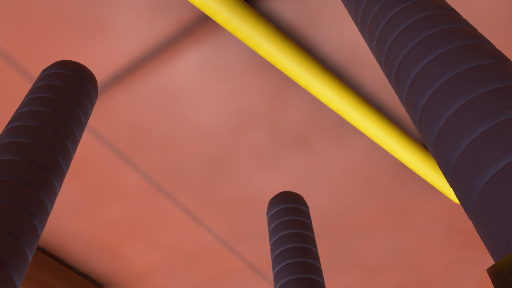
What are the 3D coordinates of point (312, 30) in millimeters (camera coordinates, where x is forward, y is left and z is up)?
(223, -30, 60)

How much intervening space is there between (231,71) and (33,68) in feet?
0.35

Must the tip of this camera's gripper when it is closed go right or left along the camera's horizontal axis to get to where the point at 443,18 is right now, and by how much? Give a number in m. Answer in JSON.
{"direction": "right", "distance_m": 0.037}

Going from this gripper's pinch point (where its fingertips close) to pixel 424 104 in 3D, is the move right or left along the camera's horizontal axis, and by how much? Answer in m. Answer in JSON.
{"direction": "right", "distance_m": 0.030}

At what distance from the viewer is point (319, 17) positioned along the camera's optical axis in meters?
0.22

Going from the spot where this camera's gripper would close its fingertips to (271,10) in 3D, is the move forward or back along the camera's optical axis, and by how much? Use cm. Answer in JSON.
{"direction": "forward", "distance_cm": 7.4}

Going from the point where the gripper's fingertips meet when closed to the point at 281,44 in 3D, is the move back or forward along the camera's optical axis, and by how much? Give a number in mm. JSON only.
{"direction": "forward", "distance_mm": 71}

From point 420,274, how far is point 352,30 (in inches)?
9.93

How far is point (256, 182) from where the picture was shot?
29.1 cm

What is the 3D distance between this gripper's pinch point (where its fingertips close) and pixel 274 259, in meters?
0.06

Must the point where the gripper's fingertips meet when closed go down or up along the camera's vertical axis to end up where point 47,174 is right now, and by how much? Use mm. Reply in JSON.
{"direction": "down", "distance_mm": 23}

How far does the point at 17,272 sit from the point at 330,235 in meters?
0.28

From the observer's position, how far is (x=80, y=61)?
0.23m

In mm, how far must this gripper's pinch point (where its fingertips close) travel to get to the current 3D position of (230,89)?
104

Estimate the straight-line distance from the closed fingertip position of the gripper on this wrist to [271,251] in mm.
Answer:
56

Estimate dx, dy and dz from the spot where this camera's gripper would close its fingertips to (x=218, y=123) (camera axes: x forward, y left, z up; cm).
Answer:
(11.7, 1.8, -0.3)

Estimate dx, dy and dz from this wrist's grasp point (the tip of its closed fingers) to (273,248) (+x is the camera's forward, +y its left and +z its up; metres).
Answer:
(0.008, -0.011, -0.053)

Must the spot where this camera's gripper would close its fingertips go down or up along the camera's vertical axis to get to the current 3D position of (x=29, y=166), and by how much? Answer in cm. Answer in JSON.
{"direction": "down", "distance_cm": 2.1}

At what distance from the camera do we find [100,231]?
1.030ft

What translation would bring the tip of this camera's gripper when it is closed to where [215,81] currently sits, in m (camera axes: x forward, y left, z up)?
(0.099, 0.018, 0.019)
